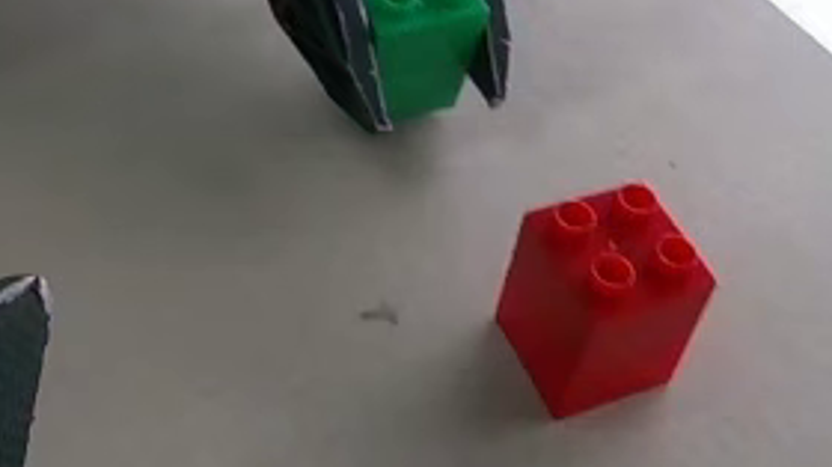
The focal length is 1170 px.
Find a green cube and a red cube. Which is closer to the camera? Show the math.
Green cube: pixel (423, 25), depth ≈ 26.8 cm
Red cube: pixel (607, 295), depth ≈ 21.7 cm
Comparison: 21.7 < 26.8
Closer: red cube
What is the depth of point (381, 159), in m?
0.29
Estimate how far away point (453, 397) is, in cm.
24.4
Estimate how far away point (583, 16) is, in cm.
33.3
